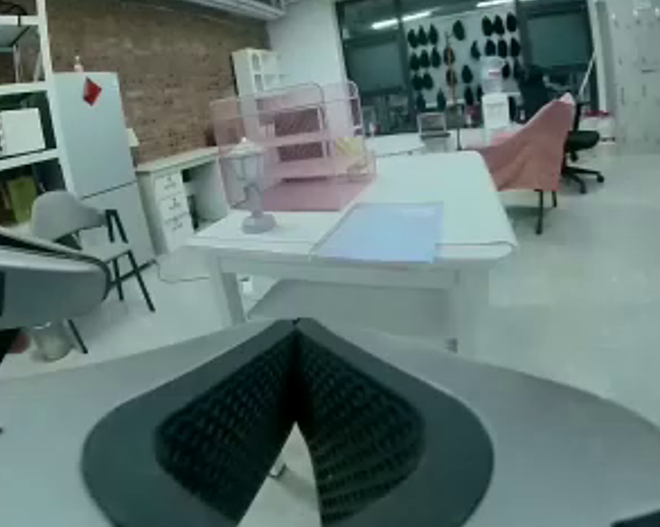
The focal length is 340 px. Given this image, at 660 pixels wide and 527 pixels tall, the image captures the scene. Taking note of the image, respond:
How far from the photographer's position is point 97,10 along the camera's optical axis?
2055 millimetres

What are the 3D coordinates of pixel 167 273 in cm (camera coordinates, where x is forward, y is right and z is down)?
(246.1, -121.4, 12.3)

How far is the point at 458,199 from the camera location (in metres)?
0.690

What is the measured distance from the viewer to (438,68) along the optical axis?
418.6 cm

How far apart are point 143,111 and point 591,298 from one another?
12.402 ft

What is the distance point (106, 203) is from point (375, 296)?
215.9 cm

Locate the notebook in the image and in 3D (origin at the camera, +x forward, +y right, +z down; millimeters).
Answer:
(384, 230), at (589, 93, -54)

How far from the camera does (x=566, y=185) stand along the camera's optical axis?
9.277 feet

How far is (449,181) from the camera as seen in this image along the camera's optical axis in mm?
824

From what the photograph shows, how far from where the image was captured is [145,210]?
8.796 feet

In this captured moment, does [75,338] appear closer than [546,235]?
Yes

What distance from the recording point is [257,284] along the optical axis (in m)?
2.160

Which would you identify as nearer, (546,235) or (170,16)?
(546,235)

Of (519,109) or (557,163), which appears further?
(519,109)

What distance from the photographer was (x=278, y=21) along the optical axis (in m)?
4.294

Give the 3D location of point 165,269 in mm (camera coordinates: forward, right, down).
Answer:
(2524, -1267, 93)

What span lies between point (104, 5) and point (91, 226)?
2.232 m

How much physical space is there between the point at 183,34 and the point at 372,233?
390.4 centimetres

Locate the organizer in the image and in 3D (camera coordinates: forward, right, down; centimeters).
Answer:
(300, 145), at (69.8, -6.2, -25.2)
